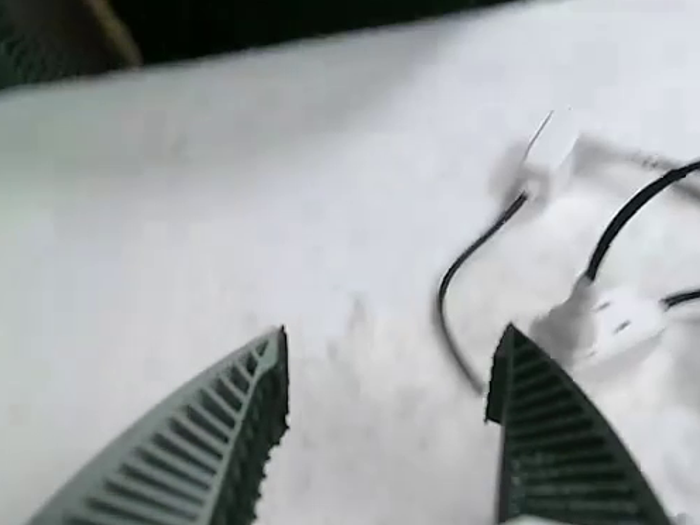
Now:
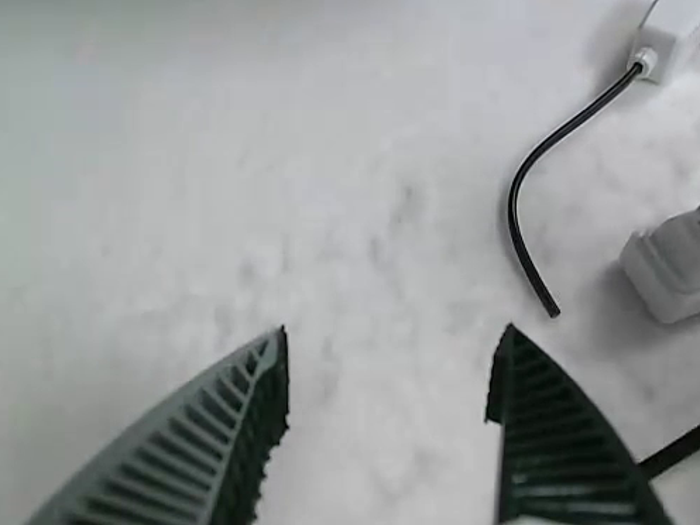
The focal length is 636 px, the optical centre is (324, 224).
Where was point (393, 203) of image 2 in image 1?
[345, 314]
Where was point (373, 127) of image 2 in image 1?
[324, 254]
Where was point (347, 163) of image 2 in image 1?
[305, 284]
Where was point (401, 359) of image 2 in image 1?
[361, 442]
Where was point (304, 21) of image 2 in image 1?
[261, 173]
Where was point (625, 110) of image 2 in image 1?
[521, 227]
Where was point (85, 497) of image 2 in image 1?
on the gripper
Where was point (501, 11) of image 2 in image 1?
[419, 156]
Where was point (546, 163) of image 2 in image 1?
[464, 272]
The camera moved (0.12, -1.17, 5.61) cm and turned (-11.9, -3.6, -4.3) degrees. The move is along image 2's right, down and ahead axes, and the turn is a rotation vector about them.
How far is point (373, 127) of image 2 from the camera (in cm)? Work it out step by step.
Match in image 1: (324, 254)
Lens distortion: small
With the camera's turn undone = (324, 254) rotated by (11.9, 3.6, 4.3) degrees = (367, 122)
Shift in x = 367 - 373 = -6 px, too small to triangulate
Depth by eye ≈ 28.6 cm
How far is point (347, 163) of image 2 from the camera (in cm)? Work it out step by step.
Match in image 1: (305, 284)
Lens distortion: small
With the camera's turn undone = (305, 284) rotated by (11.9, 3.6, 4.3) degrees = (346, 151)
Shift in y = 151 - 163 = -12 px
Pixels from centre = 151 - 224 = -73 px
Depth = (focal length * move down - pixels from centre * move ahead) / shift = (636 * (-1.17) - (-73) * 5.61) / (-12) = (-744.12 - (-409.53)) / (-12) = -334.59 / (-12) = 27.9 cm
